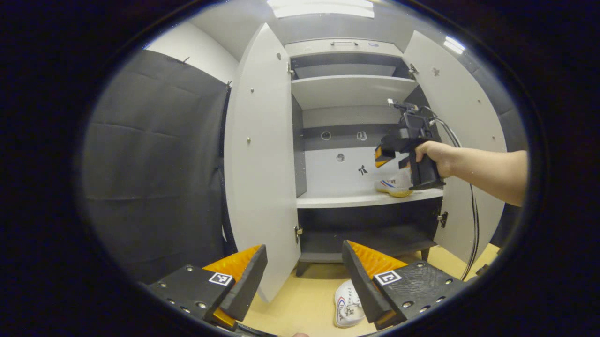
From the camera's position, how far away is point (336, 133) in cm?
67.2

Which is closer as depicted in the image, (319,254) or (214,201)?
(319,254)

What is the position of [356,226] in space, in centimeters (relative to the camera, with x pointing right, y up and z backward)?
(26.1, -29.1, -61.2)

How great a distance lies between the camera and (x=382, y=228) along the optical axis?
53.5 cm

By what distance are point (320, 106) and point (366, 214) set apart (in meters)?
0.633

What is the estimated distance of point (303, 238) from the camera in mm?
552

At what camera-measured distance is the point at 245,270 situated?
8.2cm

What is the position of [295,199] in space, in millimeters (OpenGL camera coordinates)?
(-15, -93, -417)

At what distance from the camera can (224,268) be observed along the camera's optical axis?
7.9 centimetres

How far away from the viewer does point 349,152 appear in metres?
0.651

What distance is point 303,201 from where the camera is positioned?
1.509ft

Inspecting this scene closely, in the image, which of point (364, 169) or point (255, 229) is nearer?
point (255, 229)

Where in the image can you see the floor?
(304, 304)

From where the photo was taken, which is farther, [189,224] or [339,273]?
[189,224]

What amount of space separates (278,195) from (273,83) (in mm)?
305

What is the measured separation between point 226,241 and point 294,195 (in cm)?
76.6

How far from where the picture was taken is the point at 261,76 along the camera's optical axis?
245 millimetres

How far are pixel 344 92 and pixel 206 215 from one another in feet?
3.638
